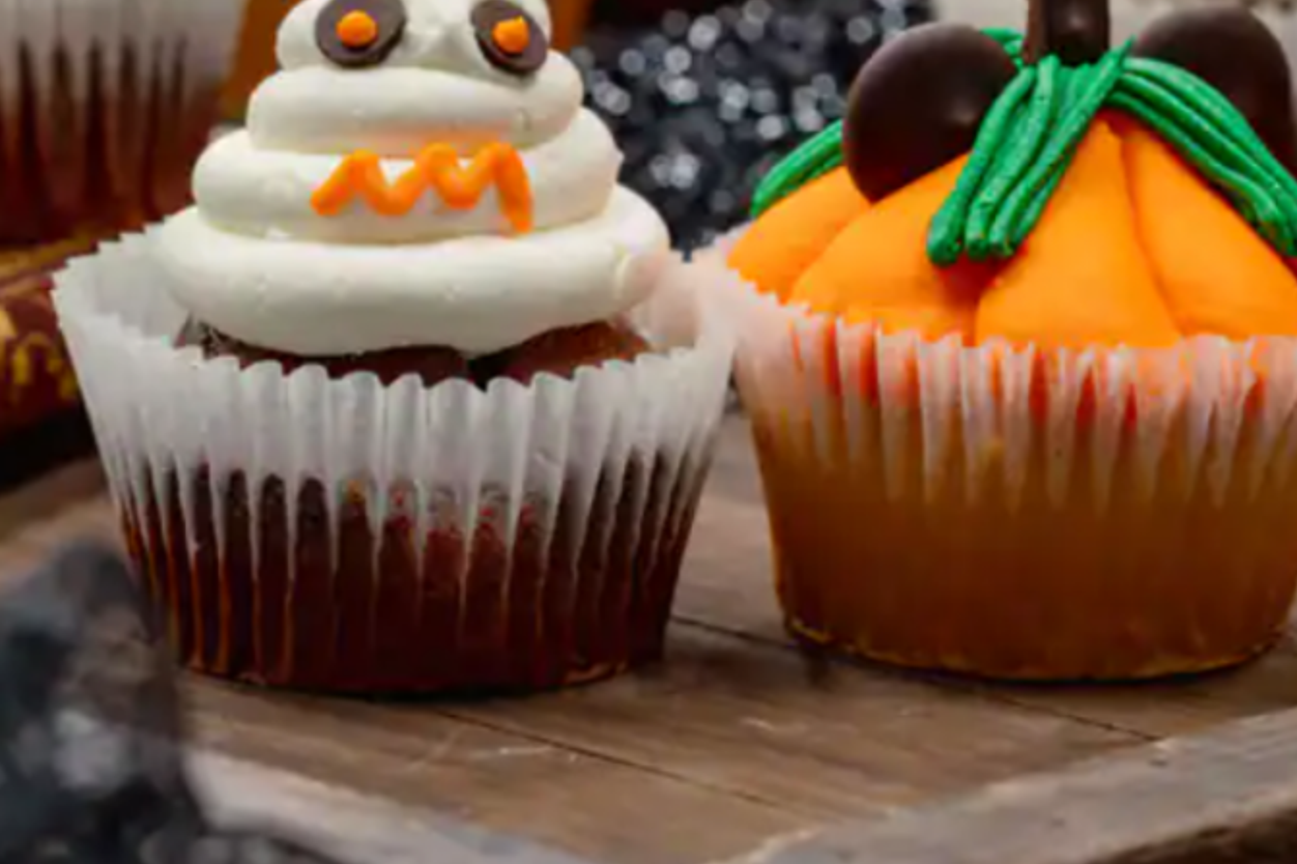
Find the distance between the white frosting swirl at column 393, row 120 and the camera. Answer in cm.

48.4

